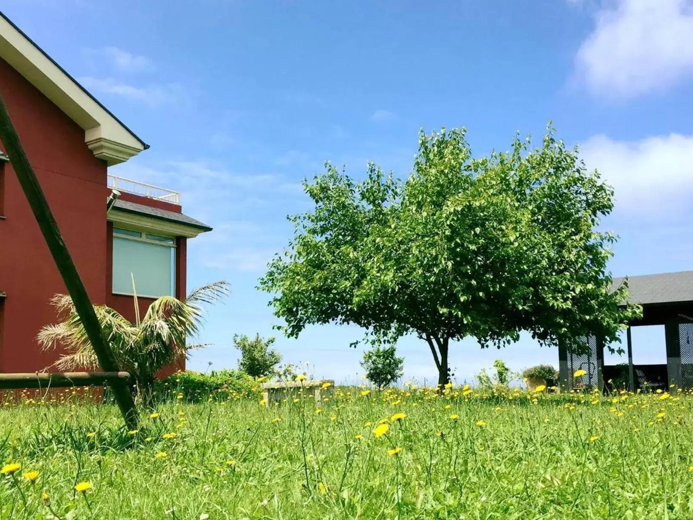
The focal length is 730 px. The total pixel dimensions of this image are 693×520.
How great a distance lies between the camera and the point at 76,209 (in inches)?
658

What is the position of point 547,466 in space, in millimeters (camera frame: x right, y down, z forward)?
(1429, 1471, 5231)

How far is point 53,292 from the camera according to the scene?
634 inches

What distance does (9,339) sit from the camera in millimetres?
15088

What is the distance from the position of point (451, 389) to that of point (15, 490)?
21.1 ft

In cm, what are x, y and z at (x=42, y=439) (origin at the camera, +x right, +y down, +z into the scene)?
(-256, 151, 606)

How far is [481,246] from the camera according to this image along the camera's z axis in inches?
633

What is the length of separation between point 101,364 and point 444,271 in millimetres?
9868

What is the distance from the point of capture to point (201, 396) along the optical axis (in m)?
14.7

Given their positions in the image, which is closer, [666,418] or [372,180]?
[666,418]

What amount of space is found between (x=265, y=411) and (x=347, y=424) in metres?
1.88

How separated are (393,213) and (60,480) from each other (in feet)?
51.3

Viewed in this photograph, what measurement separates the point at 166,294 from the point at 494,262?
29.6 feet

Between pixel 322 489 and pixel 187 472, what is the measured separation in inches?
56.8

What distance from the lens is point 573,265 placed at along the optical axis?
18.2 m

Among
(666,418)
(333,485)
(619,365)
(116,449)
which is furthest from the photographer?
(619,365)

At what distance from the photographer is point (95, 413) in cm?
781

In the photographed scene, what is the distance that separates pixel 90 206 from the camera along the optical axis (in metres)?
17.0

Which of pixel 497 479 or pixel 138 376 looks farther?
pixel 138 376

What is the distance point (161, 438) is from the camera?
6208 mm

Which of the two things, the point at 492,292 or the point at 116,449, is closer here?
the point at 116,449

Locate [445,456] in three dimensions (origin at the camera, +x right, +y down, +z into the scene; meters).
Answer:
(0.73, 1.45, 5.42)

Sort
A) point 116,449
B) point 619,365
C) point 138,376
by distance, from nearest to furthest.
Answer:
point 116,449 → point 138,376 → point 619,365
